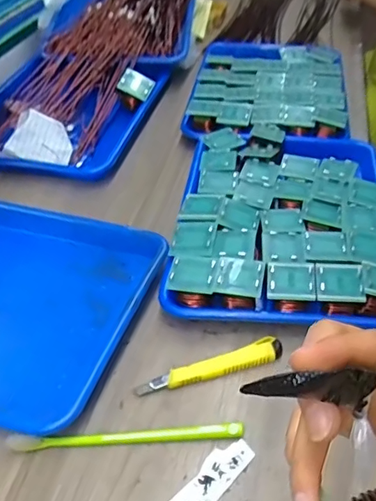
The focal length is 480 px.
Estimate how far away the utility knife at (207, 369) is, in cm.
44.4
